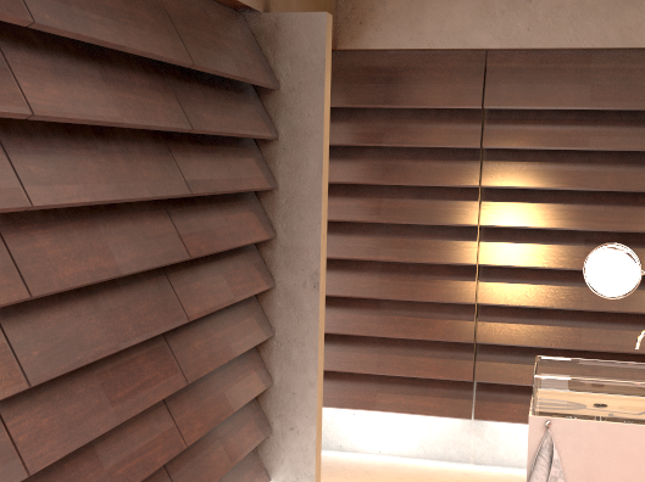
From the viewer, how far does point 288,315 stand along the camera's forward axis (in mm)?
4156

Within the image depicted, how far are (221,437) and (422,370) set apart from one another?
1.85 metres

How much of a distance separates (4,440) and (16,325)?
0.80ft

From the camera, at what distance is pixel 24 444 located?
230cm

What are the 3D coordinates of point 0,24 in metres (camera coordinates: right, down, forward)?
(-0.69, -0.46, 2.27)

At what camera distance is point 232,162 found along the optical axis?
371cm

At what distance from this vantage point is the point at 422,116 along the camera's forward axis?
5348 millimetres

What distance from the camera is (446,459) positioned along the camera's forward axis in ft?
18.2

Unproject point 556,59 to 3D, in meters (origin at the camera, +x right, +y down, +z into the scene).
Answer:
(1.12, -0.88, 5.24)

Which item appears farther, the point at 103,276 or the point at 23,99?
the point at 103,276

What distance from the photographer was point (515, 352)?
5.33m

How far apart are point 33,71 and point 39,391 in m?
0.73

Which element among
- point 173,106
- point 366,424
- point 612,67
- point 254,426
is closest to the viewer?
point 173,106

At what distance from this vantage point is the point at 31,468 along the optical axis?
2.28m

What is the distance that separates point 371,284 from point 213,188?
2148 mm

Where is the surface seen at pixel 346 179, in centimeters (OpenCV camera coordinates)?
(12, -31, 538)

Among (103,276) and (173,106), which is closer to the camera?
(103,276)

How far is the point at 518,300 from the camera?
5.24m

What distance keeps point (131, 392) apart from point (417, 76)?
294 cm

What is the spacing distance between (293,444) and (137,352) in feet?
4.40

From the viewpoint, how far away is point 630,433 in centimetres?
325

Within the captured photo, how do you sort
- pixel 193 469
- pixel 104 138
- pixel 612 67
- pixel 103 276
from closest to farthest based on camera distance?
pixel 103 276 < pixel 104 138 < pixel 193 469 < pixel 612 67
